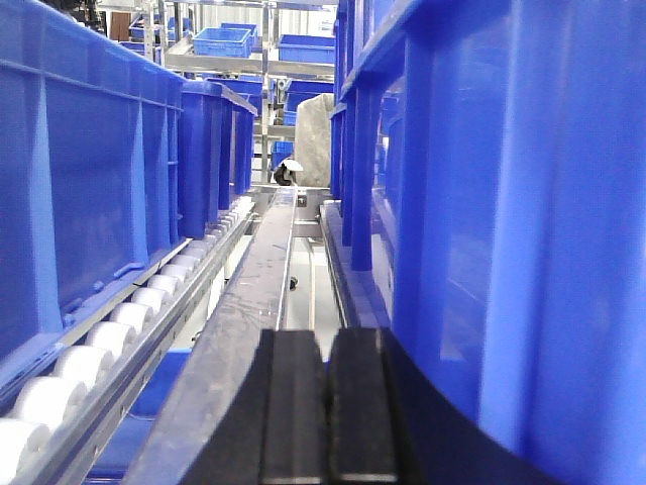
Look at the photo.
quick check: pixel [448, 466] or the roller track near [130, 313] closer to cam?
pixel [448, 466]
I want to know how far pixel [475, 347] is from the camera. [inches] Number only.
6.5
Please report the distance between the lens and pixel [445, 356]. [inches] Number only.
7.7
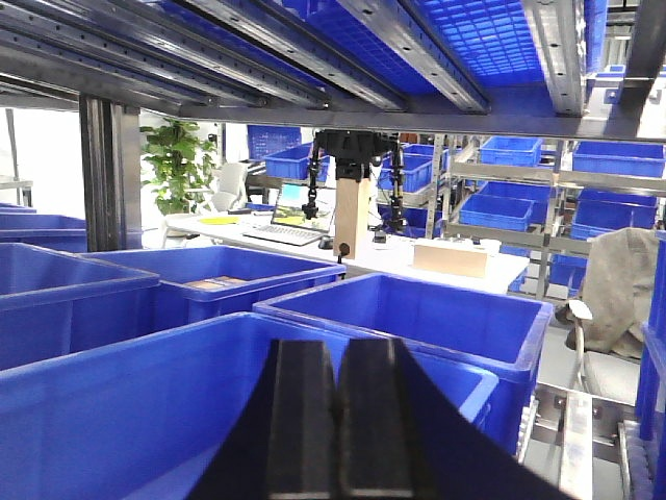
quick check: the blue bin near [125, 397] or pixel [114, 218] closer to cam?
blue bin near [125, 397]
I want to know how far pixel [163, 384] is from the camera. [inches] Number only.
21.9
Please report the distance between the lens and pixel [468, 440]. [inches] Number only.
3.4
